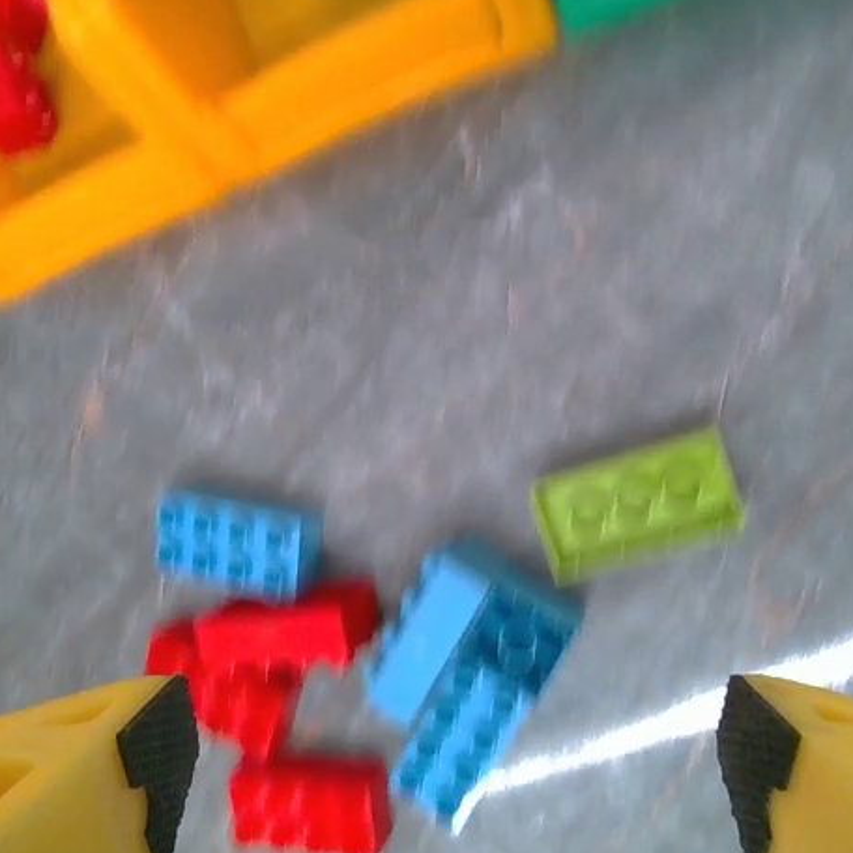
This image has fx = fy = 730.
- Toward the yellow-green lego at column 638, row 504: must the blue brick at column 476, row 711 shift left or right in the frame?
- Right.
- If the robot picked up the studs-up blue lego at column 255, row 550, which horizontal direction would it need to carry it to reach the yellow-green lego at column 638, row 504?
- Right.
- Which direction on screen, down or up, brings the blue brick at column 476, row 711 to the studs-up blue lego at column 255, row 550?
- Up.
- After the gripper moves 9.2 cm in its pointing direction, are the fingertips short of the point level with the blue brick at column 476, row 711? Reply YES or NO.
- YES.
